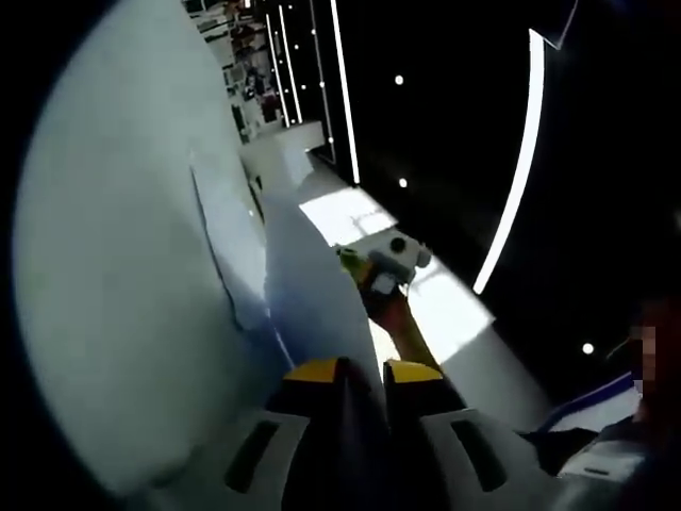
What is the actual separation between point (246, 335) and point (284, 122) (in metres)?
7.627

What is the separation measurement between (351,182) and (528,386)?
5.391 metres

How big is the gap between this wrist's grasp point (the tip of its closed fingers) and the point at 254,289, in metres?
0.202

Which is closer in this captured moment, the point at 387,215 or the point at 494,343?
the point at 494,343

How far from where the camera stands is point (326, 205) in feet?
15.465

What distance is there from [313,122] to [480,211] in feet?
15.690

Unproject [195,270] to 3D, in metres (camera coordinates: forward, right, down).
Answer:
(0.124, -0.111, 0.010)

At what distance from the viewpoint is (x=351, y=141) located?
410.0 centimetres

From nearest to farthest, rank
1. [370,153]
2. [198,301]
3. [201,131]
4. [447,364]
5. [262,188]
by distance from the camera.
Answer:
[198,301]
[201,131]
[262,188]
[447,364]
[370,153]

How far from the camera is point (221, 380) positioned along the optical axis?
94 mm

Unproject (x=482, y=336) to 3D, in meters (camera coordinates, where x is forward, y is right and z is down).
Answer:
(2.343, 1.539, 0.999)

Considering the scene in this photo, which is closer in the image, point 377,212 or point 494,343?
point 494,343

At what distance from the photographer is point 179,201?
0.125m

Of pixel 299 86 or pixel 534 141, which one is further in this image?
pixel 299 86

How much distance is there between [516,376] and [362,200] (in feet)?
14.027

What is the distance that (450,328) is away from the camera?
2514 mm

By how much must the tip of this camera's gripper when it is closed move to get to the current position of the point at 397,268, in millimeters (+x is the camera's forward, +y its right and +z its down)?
(225, 64, -30)

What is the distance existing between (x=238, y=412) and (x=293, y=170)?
110.2cm

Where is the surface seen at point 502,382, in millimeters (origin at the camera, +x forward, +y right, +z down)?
(1857, 1645, 1438)

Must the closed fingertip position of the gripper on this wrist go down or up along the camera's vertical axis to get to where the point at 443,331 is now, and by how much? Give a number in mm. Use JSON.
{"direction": "down", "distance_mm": 872}

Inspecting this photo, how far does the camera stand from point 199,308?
0.110 metres

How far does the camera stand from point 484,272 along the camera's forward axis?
223.9 cm

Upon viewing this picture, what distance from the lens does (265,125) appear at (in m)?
5.262

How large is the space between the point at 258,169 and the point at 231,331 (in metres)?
0.728

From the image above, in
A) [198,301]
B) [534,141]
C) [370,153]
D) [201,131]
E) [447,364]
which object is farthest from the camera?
[370,153]

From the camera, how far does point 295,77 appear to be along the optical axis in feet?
16.274

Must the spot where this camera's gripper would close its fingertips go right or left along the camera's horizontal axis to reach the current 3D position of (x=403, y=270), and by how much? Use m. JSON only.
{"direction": "right", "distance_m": 0.075}
